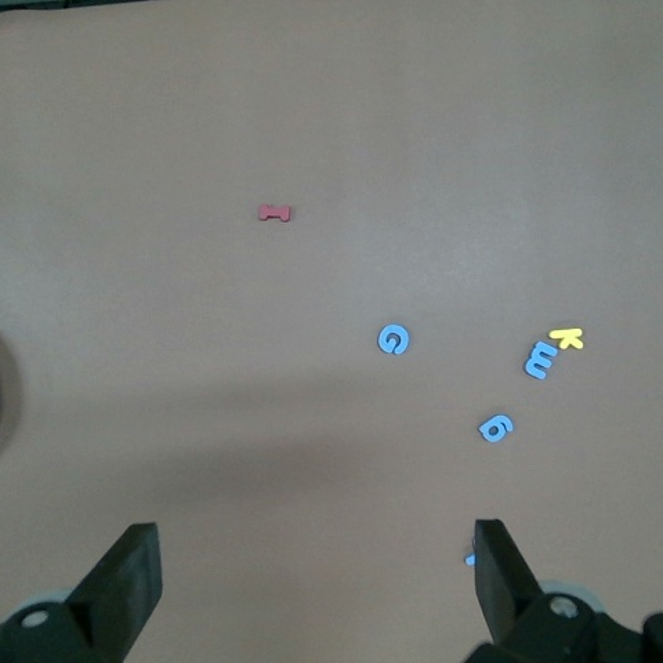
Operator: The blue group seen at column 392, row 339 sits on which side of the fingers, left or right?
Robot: The blue group seen at column 392, row 339 is positioned to the gripper's right.
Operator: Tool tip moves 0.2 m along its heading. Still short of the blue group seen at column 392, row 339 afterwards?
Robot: yes
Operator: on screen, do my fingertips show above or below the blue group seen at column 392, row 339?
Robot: The fingertips appear below the blue group seen at column 392, row 339 in the image.
